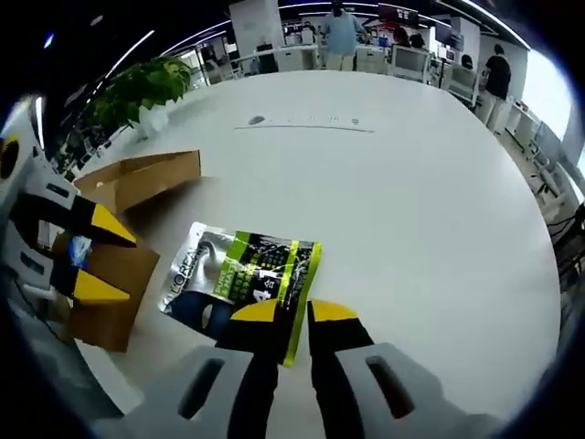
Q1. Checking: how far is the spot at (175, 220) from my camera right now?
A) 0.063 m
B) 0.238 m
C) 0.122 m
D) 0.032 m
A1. B)

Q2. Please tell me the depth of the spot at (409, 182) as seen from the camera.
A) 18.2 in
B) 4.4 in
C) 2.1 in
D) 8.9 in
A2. D)

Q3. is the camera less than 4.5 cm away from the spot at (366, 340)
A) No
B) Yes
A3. A)

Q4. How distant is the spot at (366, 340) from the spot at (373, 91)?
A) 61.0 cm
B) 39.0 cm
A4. A)

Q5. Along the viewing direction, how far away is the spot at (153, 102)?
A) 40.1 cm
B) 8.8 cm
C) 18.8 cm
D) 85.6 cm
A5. A)

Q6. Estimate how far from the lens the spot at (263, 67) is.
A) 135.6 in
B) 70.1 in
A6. A)

